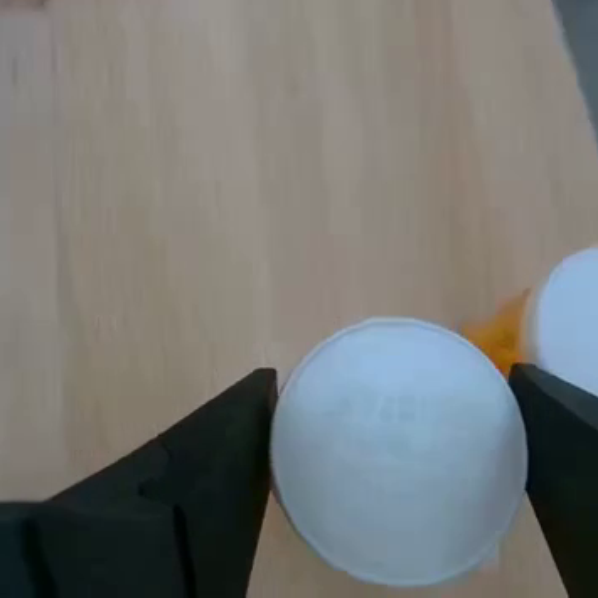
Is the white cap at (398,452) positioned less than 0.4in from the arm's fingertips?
no
